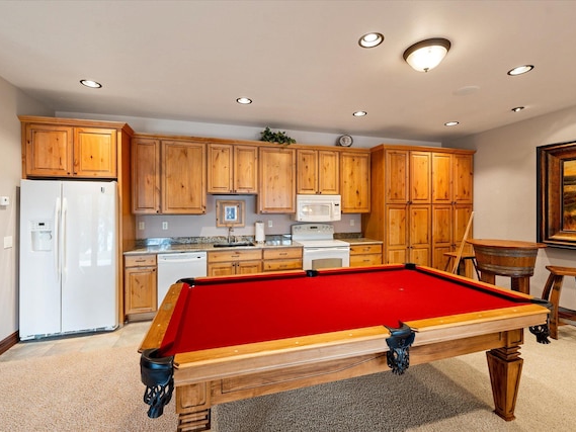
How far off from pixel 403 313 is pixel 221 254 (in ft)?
8.40

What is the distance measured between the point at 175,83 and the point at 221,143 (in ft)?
3.74

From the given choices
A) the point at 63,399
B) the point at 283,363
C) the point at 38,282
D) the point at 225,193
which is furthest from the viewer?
the point at 225,193

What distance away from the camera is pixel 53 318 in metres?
2.87

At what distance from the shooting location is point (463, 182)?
14.9ft

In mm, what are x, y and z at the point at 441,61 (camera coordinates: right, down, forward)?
(1278, -1288, 2270)

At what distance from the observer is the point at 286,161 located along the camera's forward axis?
160 inches

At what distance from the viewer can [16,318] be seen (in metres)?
2.82

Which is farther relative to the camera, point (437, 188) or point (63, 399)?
point (437, 188)

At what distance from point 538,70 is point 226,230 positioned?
12.8 ft

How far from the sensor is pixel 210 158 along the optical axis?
3.76 meters

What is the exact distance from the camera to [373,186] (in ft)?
14.7

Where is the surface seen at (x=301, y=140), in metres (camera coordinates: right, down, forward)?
(0.21, -1.23, 4.43)

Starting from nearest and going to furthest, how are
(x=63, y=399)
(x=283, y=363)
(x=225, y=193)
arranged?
(x=283, y=363) < (x=63, y=399) < (x=225, y=193)

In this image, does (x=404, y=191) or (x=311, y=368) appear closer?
(x=311, y=368)

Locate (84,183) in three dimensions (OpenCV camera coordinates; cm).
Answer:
(-218, -35, 292)

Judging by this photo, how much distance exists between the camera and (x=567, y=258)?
11.1 feet

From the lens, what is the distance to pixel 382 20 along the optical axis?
69.7 inches

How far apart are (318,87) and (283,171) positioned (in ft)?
4.81

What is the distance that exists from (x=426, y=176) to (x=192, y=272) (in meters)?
3.78

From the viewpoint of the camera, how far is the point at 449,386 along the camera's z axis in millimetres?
2085

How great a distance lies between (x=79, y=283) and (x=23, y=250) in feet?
2.00

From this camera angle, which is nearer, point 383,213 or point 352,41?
point 352,41
